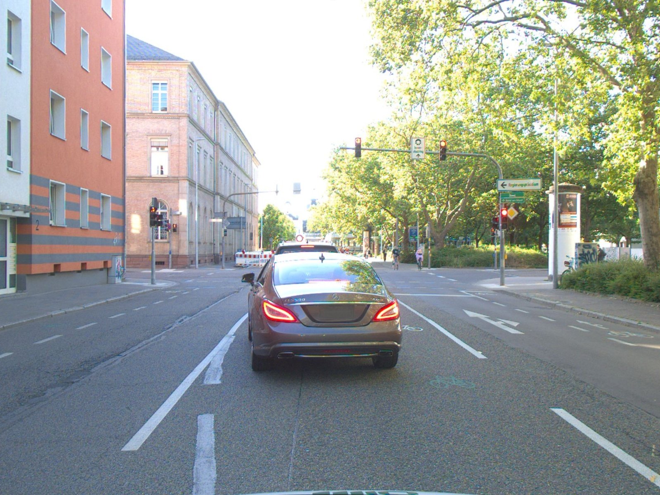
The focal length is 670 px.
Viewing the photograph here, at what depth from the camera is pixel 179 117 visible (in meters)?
46.0

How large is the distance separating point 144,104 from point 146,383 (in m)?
41.1

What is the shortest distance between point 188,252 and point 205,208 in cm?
811

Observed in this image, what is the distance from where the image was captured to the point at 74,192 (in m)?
23.1

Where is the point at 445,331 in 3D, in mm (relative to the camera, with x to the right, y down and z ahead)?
(2166, 1490, 12473)

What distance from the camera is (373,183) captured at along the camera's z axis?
67.2 metres

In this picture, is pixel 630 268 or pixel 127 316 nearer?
pixel 127 316

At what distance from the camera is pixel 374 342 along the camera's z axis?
755cm

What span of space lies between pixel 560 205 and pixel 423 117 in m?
22.9

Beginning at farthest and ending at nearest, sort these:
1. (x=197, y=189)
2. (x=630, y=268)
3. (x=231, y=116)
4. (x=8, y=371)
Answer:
1. (x=231, y=116)
2. (x=197, y=189)
3. (x=630, y=268)
4. (x=8, y=371)

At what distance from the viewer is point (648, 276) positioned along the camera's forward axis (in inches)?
724

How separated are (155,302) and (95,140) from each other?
8913mm

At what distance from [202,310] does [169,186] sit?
31.0 metres

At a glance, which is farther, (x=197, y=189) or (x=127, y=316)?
(x=197, y=189)

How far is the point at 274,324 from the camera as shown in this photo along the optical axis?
7.50 metres

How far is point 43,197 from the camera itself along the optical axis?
20.4 meters

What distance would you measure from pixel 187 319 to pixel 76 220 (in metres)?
10.6

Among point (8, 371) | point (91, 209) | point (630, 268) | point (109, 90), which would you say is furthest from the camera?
point (109, 90)

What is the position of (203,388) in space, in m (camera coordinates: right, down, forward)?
(-1.42, 1.50, 7.45)

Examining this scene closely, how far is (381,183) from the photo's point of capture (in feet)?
221

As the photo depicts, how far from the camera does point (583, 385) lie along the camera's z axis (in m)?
7.68

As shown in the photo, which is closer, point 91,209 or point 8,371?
point 8,371

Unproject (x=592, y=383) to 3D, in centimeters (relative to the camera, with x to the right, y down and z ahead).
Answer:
(306, 151, 776)
